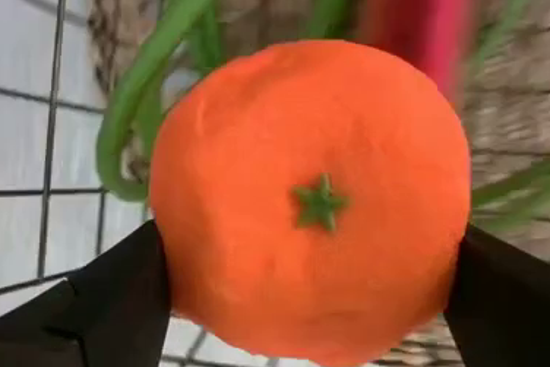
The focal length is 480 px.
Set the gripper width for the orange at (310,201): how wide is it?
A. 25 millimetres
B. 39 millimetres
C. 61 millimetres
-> C
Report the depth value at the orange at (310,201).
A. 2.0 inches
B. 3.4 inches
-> B
